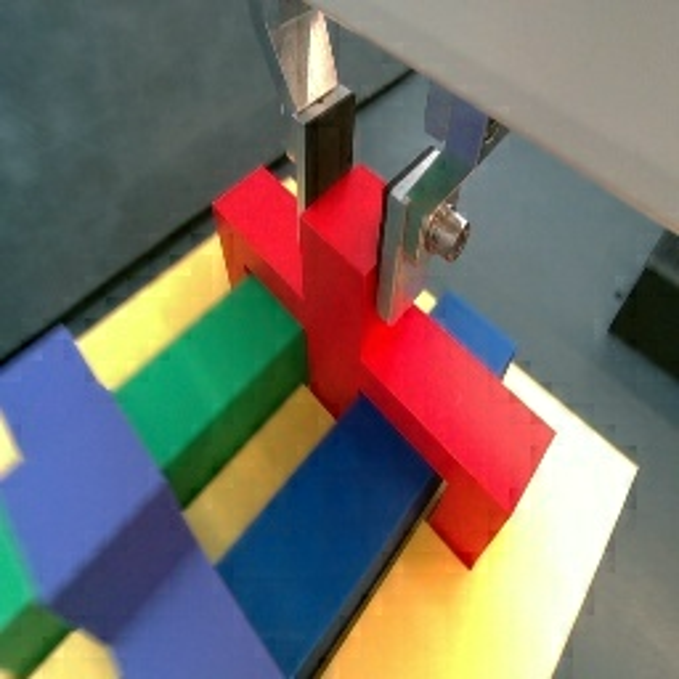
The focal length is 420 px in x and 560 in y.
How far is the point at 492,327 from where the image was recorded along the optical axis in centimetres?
18.3

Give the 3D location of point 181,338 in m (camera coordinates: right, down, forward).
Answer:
(-0.065, -0.001, 0.180)

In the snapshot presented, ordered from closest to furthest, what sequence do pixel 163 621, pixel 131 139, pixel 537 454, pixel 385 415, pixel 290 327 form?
pixel 163 621 < pixel 537 454 < pixel 385 415 < pixel 290 327 < pixel 131 139

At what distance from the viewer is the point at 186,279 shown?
0.235m

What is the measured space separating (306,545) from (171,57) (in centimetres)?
31.1

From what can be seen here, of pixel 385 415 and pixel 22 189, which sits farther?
pixel 22 189

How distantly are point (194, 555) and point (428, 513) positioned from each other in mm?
90

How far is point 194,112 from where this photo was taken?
1.095 feet

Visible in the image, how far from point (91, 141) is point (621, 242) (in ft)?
1.356

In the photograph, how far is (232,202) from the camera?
19.2 centimetres

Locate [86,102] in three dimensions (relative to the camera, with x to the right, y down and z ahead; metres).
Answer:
(-0.175, -0.129, 0.294)

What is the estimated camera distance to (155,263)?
32.0 centimetres

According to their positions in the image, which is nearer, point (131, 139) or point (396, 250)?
point (396, 250)

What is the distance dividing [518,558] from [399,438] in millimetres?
61

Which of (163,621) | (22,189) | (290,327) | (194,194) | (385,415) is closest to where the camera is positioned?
(163,621)

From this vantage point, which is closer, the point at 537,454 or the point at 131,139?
the point at 537,454

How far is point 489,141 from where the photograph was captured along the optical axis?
0.309ft

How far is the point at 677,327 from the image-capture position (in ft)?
0.837

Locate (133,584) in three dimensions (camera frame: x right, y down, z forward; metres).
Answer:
(-0.052, 0.048, 0.109)

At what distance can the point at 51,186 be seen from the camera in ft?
0.929

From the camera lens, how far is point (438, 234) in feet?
0.368

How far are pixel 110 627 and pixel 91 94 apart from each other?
0.951 feet
